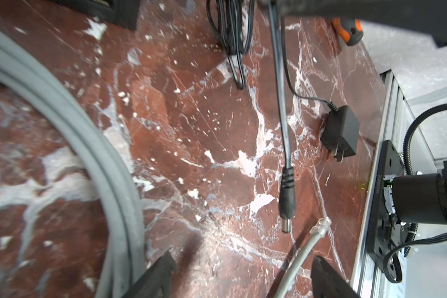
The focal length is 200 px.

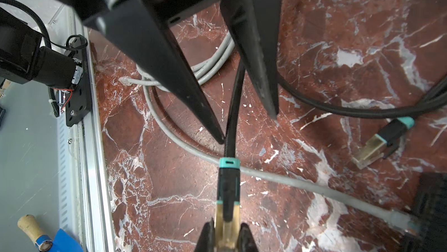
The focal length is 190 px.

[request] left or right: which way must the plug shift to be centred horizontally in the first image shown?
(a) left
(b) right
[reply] a
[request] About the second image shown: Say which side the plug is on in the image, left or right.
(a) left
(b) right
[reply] b
